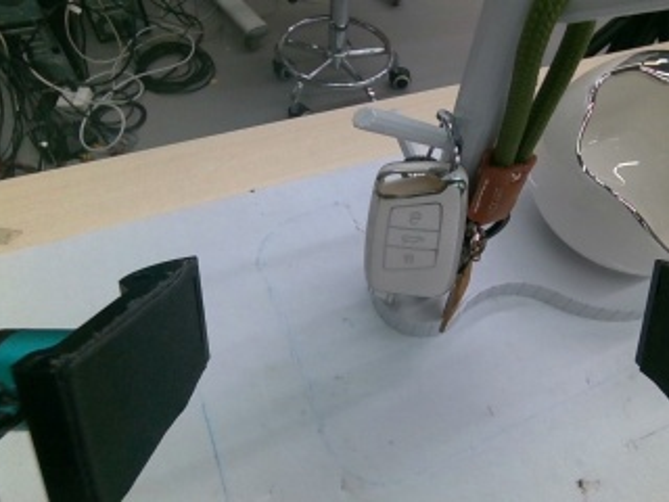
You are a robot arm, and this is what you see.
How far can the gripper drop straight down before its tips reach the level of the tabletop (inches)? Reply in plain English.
I'd estimate 6.2 inches.
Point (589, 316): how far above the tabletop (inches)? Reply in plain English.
It's 0.0 inches up.
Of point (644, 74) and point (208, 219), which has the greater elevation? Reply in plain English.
It's point (644, 74).
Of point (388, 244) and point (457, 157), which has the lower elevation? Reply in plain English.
It's point (388, 244).
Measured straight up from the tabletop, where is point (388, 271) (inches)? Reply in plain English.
It's 3.3 inches up.
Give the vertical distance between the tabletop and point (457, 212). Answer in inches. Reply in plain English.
It's 4.6 inches up.
